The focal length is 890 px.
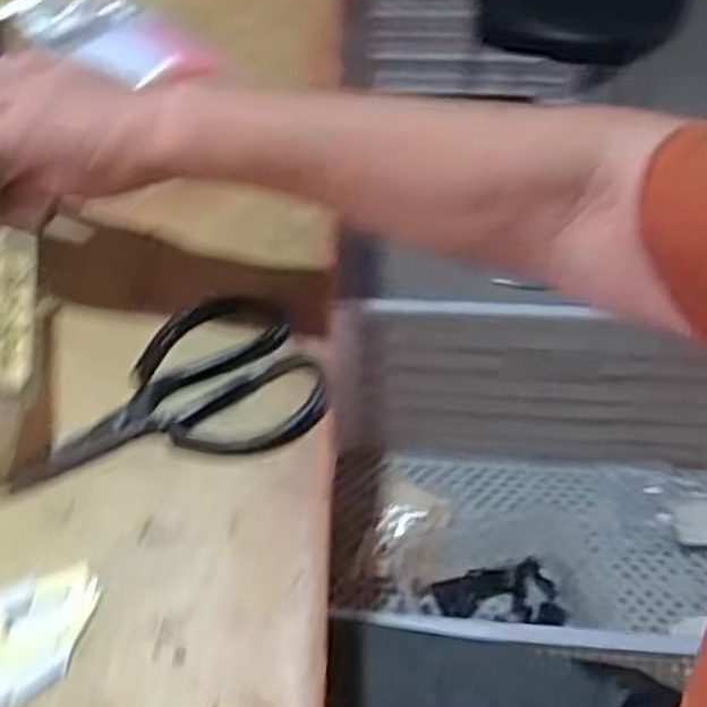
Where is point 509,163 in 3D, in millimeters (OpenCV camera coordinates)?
(71, -87, 418)

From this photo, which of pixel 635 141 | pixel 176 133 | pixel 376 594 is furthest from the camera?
pixel 376 594

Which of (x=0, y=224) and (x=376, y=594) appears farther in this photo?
(x=376, y=594)

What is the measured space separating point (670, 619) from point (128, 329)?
917 mm

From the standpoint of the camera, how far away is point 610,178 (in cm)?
40.6

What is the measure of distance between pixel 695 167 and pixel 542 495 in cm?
97.6

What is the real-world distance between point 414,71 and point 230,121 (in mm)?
1525

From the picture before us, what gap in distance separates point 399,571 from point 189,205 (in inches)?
28.98

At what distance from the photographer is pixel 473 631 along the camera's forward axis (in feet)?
2.730

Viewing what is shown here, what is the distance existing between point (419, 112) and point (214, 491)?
0.217 metres

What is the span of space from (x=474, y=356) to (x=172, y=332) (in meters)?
0.718

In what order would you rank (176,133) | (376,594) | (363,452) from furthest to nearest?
1. (363,452)
2. (376,594)
3. (176,133)

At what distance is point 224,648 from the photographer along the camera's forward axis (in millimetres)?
407

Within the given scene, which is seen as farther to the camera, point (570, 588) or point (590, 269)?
point (570, 588)

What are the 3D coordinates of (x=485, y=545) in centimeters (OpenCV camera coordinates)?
(17.4, 25.7, 120.6)

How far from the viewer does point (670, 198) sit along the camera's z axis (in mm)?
365

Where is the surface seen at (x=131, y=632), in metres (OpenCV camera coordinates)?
(-0.104, 0.132, 0.410)

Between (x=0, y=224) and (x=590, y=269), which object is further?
(x=0, y=224)

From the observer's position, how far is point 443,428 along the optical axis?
4.248 ft

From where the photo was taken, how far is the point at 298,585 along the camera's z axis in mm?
430

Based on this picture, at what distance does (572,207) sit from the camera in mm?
415

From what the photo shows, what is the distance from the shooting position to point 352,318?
1134 millimetres

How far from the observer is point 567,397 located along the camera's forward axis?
4.079 ft
